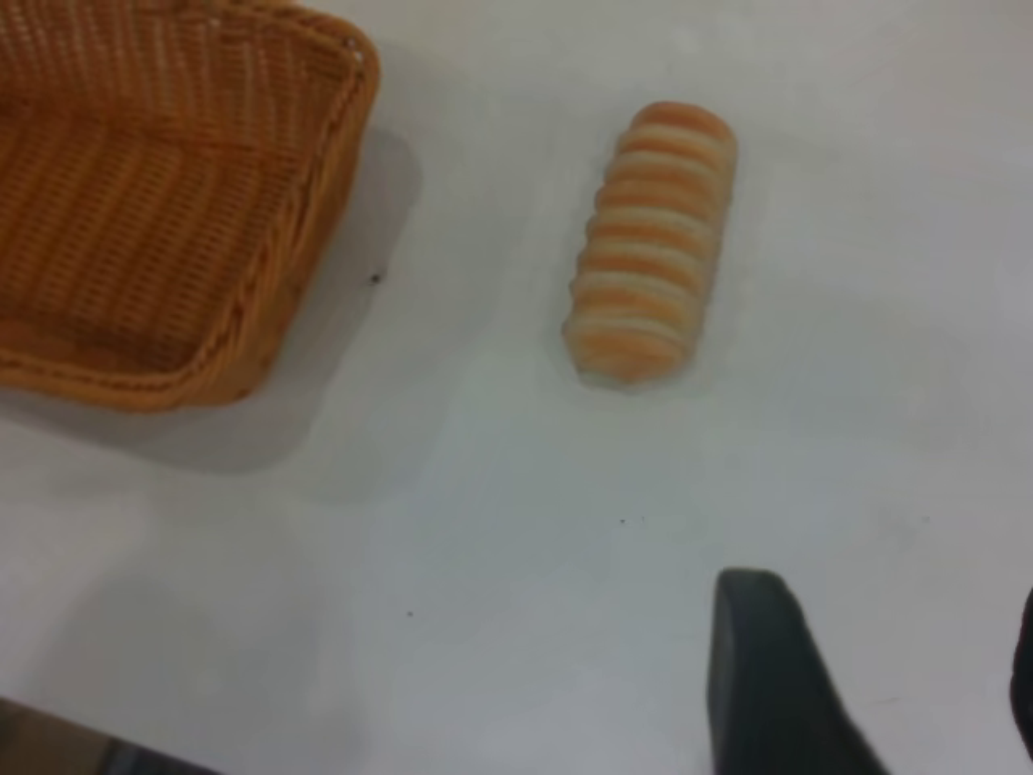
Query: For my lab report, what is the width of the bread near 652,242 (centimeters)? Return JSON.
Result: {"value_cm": 6.4}
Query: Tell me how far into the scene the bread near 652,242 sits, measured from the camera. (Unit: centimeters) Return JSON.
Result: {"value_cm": 45.1}
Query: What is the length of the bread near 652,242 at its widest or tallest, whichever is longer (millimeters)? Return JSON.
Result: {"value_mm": 142}
